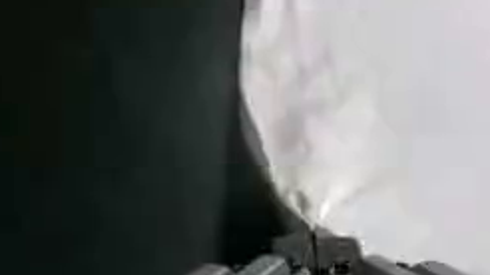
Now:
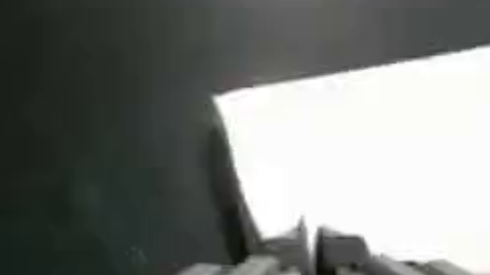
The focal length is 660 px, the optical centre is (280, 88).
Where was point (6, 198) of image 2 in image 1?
[59, 62]
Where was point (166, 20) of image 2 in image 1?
out of view
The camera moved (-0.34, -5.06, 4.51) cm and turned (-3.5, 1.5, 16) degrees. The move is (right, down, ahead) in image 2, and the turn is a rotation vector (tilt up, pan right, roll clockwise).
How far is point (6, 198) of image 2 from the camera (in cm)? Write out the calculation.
Match in image 1: (59, 62)
Lens distortion: small
Corrected for the turn = (59, 62) rotated by (3.5, -1.5, -16) degrees = (35, 87)
Parallax in y = 87 - 198 = -111 px
Pixels from centre = 87 - 88 = -1 px
Depth = (focal length * move down - pixels from centre * move ahead) / parallax = (660 * (-5.06) - (-1) * 4.51) / (-111) = (-3339.6 - (-4.51)) / (-111) = -3335.09 / (-111) = 30.0 cm
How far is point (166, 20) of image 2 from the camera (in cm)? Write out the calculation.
Match in image 1: out of view, so can't triangulate
Depth by eye: about 40.1 cm
